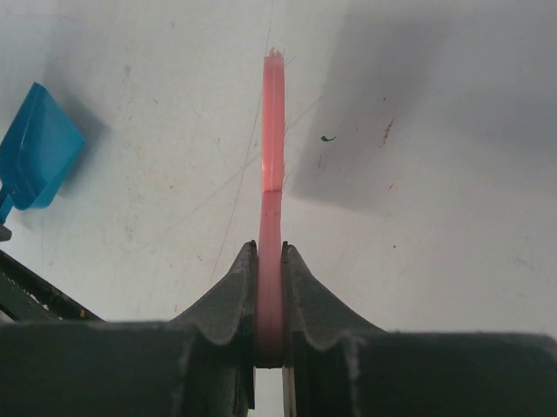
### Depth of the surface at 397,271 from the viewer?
roughly 10.9 inches

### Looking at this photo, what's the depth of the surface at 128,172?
roughly 15.5 inches

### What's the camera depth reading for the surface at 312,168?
roughly 12.0 inches

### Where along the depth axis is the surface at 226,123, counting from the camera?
roughly 13.4 inches

